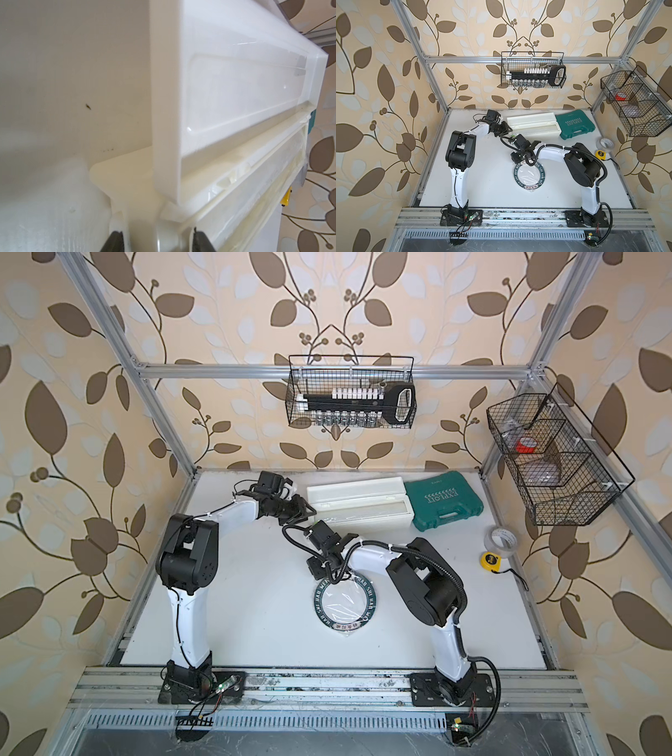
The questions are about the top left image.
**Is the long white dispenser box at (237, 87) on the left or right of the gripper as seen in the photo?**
right

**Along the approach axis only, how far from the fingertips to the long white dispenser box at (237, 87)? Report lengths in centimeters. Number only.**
4.4

